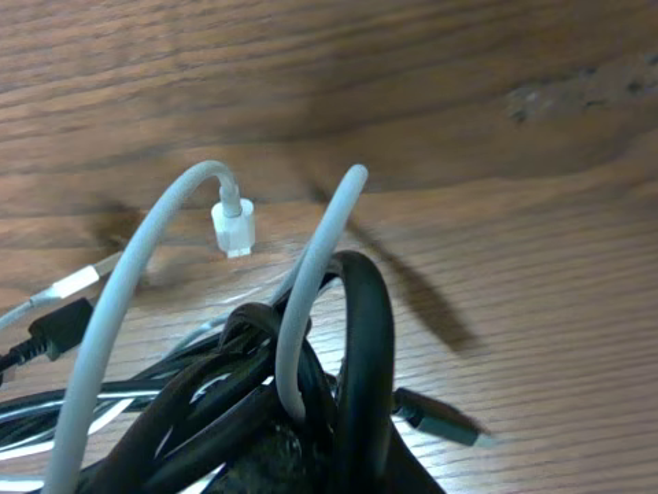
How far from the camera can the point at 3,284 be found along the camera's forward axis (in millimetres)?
187

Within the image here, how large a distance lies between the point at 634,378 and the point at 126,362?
21.2 centimetres

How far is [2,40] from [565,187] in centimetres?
23.9

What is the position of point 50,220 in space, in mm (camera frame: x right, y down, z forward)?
(-119, -11, 184)

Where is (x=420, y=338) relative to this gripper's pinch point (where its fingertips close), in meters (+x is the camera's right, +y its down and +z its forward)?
(0.042, 0.003, 0.091)

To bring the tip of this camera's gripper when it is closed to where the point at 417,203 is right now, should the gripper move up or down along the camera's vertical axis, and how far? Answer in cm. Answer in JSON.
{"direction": "up", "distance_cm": 5.2}

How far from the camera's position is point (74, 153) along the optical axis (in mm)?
182

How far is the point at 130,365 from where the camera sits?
0.619 feet

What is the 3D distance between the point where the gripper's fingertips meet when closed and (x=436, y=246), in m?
0.106

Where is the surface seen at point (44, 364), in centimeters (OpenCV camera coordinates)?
(-12.5, 5.1, 18.9)

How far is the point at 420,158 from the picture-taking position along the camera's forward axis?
0.590ft

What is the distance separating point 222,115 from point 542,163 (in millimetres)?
130

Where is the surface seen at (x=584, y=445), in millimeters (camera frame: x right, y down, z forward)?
(106, 82, 188)

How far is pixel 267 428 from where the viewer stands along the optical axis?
7.5 centimetres

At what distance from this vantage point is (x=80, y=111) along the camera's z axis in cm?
18.1

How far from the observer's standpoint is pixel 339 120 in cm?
17.9

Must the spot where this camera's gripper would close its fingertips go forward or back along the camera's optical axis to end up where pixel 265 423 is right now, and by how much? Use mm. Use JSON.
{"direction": "back", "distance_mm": 20}

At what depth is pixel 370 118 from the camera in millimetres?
179

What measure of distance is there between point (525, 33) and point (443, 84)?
3.7cm

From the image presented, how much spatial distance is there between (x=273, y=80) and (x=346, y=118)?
0.033 meters

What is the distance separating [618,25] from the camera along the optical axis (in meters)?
0.174

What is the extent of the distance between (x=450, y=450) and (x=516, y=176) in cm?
11.6
